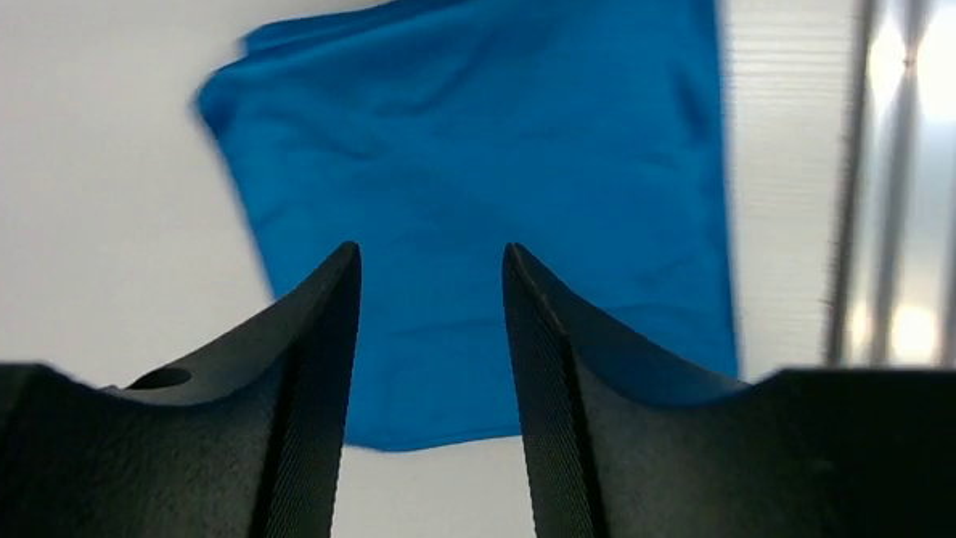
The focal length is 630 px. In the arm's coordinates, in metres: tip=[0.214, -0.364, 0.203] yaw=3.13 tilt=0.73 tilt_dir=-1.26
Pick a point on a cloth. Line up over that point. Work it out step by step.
Cloth: pixel (532, 105)
Where the gripper would land: (532, 150)
Offset right in the image ≈ 0.000 m
Offset up in the image ≈ 0.023 m
Image right, in the arm's axes = (cos(yaw), sin(yaw)) = (cos(3.13), sin(3.13)) = (-1.000, 0.012)
Image up, in the arm's axes = (-sin(yaw), cos(yaw)) = (-0.012, -1.000)
Move = offset right · image right + offset up · image up = 0.000 · (-1.000, 0.012) + 0.023 · (-0.012, -1.000) = (0.000, -0.023) m
Goal = tip + move = (0.214, -0.364) + (0.000, -0.023) = (0.214, -0.387) m
Distance to move = √(0.000² + (-0.023)²) = 0.023 m
Already lined up (within 0.02 m)? 0.023 ≥ 0.02, so no
